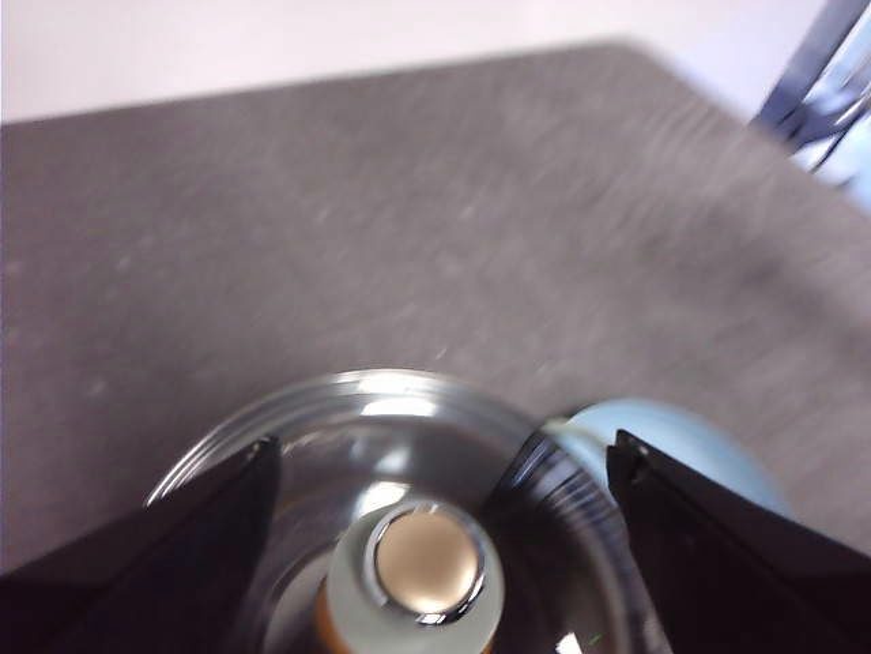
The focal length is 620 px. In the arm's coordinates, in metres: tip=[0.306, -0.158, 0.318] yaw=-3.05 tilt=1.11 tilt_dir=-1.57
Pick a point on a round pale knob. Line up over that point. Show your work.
Round pale knob: at (428, 564)
Going straight down, the gripper lands at: (387, 629)
Offset right in the picture ≈ 0.013 m
Offset up in the picture ≈ 0.021 m
Picture right, in the arm's axes = (cos(yaw), sin(yaw)) = (cos(-3.05), sin(-3.05)) = (-0.996, -0.091)
Picture up, in the arm's axes = (-sin(yaw), cos(yaw)) = (0.091, -0.996)
Move = offset right × picture right + offset up × picture up = 0.013 × (-0.996, -0.091) + 0.021 × (0.091, -0.996) = (-0.011, -0.022) m
Goal = tip + move = (0.306, -0.158) + (-0.011, -0.022) = (0.295, -0.180) m
Length of the move = √((-0.011)² + (-0.022)²) = 0.025 m
Lined up already (within 0.02 m)? 0.025 ≥ 0.02, so no
